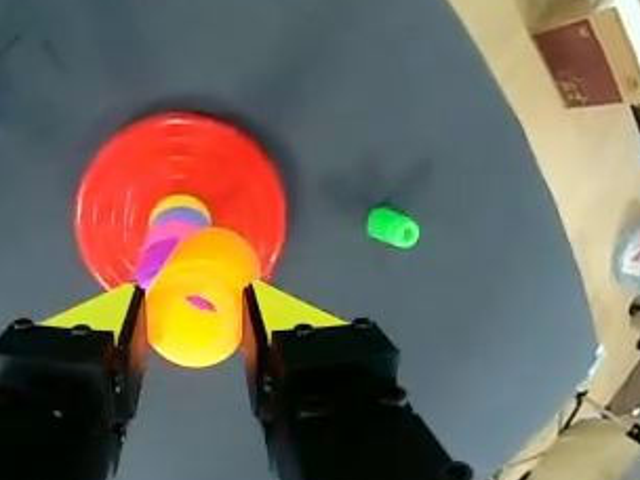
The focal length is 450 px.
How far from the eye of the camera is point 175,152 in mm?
318

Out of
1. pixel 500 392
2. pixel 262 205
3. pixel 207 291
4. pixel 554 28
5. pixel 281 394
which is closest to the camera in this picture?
pixel 281 394

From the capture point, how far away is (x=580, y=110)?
56.88 inches

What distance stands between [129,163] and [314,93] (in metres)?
0.165

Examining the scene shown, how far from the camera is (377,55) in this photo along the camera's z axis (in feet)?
1.230

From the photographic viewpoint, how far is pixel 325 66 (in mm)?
363

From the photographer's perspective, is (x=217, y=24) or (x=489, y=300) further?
(x=489, y=300)

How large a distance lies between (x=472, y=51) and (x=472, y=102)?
0.051 meters

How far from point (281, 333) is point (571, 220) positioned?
177.3 cm

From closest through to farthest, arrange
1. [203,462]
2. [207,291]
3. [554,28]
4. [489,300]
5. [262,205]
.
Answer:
1. [207,291]
2. [262,205]
3. [203,462]
4. [489,300]
5. [554,28]

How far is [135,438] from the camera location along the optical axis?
15.58 inches

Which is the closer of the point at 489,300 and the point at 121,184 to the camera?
the point at 121,184

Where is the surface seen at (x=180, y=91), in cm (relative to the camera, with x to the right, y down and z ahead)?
(-11.2, -11.9, 33.1)

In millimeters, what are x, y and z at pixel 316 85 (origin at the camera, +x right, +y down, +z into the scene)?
(0, -131, 364)

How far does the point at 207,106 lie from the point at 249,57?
0.054 meters

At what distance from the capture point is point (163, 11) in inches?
12.21

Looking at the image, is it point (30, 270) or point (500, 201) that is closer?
point (30, 270)

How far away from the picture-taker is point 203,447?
419mm

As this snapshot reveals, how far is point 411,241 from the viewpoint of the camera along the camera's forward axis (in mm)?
370

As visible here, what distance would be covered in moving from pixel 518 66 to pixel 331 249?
4.148 feet

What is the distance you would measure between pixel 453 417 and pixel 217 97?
1.502 feet

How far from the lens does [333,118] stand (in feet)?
1.233

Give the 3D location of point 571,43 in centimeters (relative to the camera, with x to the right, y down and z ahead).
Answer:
(85.7, -54.7, 118.0)
